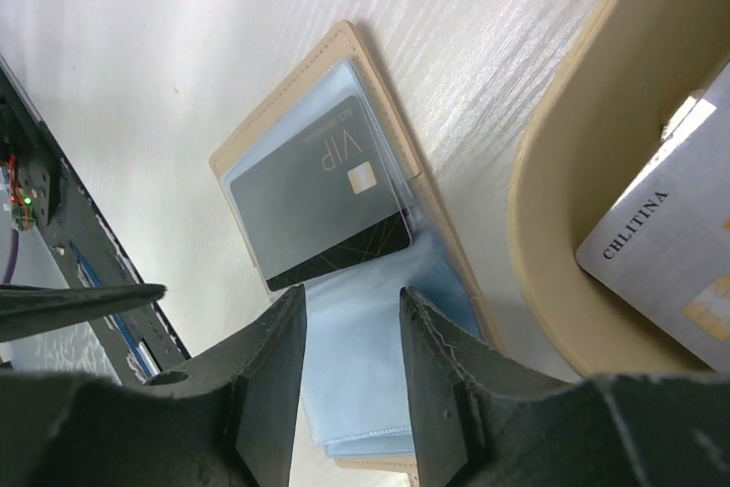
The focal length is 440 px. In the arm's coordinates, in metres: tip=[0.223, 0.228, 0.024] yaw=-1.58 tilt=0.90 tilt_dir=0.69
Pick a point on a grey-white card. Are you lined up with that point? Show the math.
Grey-white card: at (699, 233)
Going straight down, the gripper lands at: (375, 284)
Error right in the image ≈ 0.090 m
Error up in the image ≈ 0.034 m
Image right, in the arm's axes = (cos(yaw), sin(yaw)) = (cos(-1.58), sin(-1.58)) = (-0.009, -1.000)
Image up, in the arm's axes = (-sin(yaw), cos(yaw)) = (1.000, -0.009)
Move = error right · image right + error up · image up = 0.090 · (-0.009, -1.000) + 0.034 · (1.000, -0.009) = (0.033, -0.090) m
Target = tip + move = (0.223, 0.228) + (0.033, -0.090) = (0.256, 0.138) m
Length of the move = √(0.033² + (-0.090)²) = 0.096 m
Lined up (within 0.02 m)? 0.096 ≥ 0.02, so no
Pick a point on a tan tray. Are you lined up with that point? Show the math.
Tan tray: at (558, 203)
Going straight down, the gripper lands at: (375, 284)
Error right in the image ≈ 0.064 m
Error up in the image ≈ 0.038 m
Image right, in the arm's axes = (cos(yaw), sin(yaw)) = (cos(-1.58), sin(-1.58)) = (-0.009, -1.000)
Image up, in the arm's axes = (-sin(yaw), cos(yaw)) = (1.000, -0.009)
Move = error right · image right + error up · image up = 0.064 · (-0.009, -1.000) + 0.038 · (1.000, -0.009) = (0.037, -0.064) m
Target = tip + move = (0.223, 0.228) + (0.037, -0.064) = (0.260, 0.164) m
Length of the move = √(0.037² + (-0.064)²) = 0.074 m
Lined up (within 0.02 m)? 0.074 ≥ 0.02, so no
